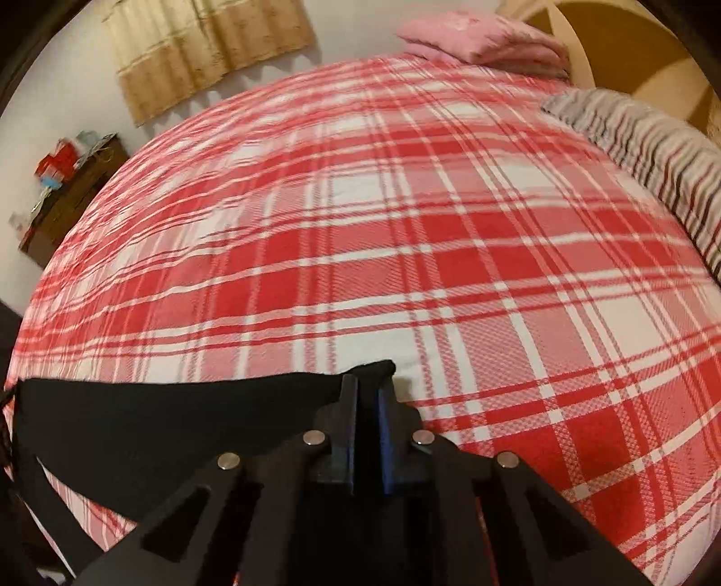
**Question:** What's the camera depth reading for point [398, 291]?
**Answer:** 0.178 m

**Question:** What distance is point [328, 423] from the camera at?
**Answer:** 0.092 m

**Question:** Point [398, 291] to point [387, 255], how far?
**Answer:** 0.033 m

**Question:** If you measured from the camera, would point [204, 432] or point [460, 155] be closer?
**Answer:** point [204, 432]

